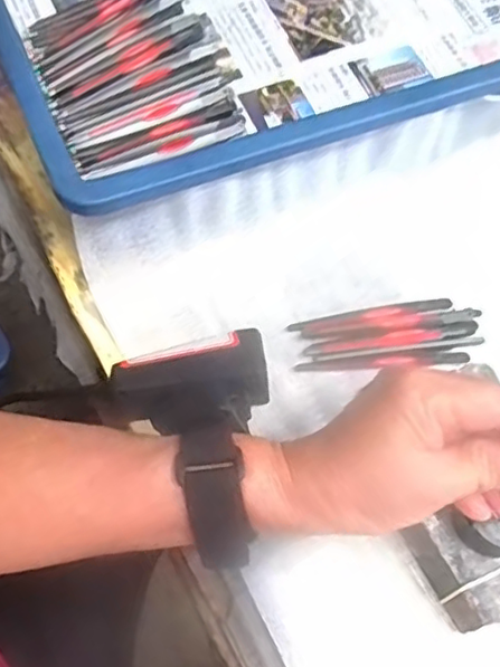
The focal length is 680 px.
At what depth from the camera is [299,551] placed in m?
0.345

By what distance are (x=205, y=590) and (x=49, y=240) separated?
223 mm

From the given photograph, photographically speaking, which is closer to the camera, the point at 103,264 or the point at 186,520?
the point at 186,520

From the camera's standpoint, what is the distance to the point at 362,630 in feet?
1.115

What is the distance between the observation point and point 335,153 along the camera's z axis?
426 mm

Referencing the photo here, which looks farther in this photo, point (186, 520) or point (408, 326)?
point (408, 326)

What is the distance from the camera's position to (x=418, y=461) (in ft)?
0.891

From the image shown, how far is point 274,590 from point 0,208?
307mm

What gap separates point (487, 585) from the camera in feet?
1.051

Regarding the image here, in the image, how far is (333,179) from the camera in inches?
17.43

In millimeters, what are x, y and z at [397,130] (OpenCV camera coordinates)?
(89, -122, 430)

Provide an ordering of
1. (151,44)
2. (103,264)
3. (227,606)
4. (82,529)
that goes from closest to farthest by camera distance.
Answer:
(82,529)
(227,606)
(103,264)
(151,44)

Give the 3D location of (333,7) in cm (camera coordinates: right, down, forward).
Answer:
(6.1, -24.1, 53.4)

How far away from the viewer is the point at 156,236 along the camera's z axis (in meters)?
0.407

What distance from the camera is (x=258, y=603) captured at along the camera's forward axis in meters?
0.331

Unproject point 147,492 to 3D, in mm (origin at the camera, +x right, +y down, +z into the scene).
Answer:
(-42, 65, 273)

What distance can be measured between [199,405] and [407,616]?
0.547 feet

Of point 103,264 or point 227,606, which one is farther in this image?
point 103,264

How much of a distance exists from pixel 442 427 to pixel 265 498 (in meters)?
0.077

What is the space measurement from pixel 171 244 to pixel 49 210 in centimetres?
8.1

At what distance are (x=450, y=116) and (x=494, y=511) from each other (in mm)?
252

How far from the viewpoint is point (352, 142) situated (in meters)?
0.423

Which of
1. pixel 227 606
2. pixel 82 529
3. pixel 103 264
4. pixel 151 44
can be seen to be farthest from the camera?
pixel 151 44
